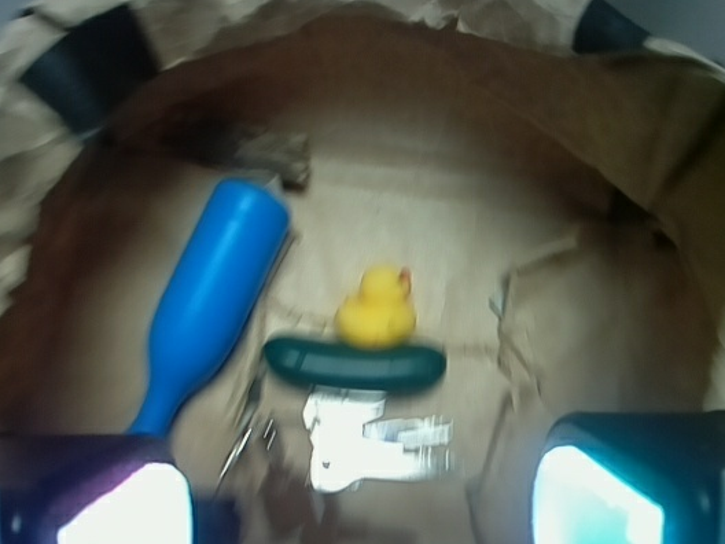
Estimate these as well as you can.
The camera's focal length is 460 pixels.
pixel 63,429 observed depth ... 6.9 in
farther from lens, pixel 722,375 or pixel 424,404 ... Pixel 424,404
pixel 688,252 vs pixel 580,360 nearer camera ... Pixel 688,252
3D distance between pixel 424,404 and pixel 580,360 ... 2.7 in
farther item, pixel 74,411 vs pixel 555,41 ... Pixel 74,411
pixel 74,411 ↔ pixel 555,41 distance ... 8.6 in
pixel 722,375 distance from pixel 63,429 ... 9.0 in
